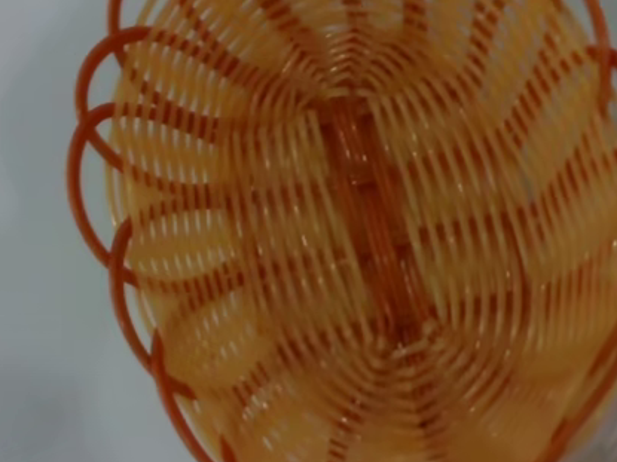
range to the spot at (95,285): 28.3 centimeters
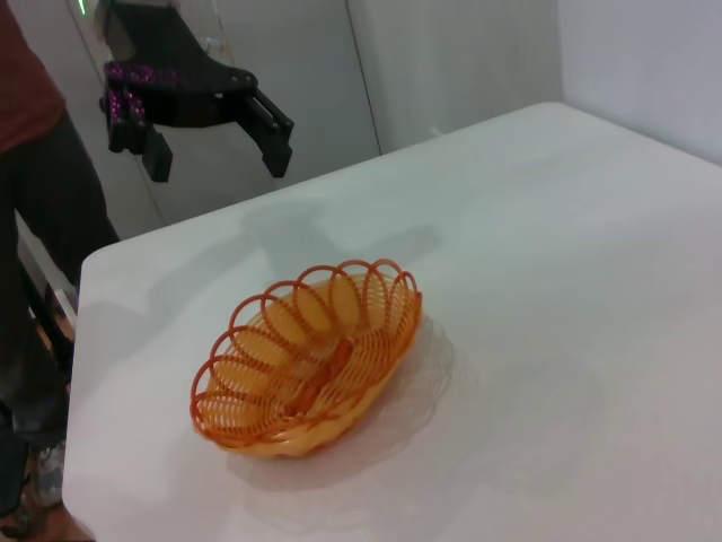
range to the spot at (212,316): 60.1 centimeters
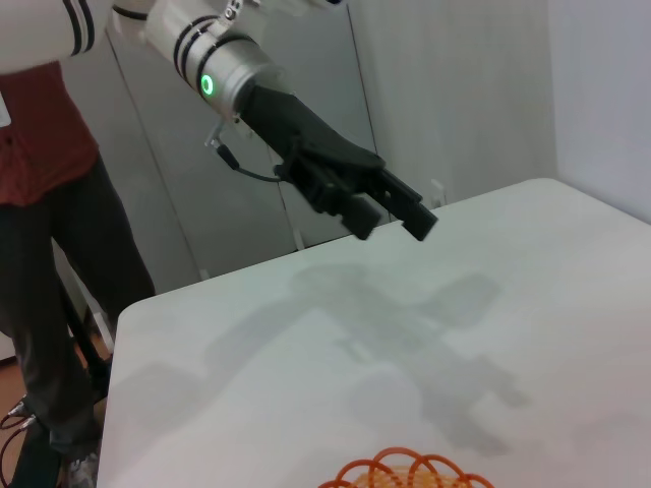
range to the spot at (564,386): 49.8 centimeters
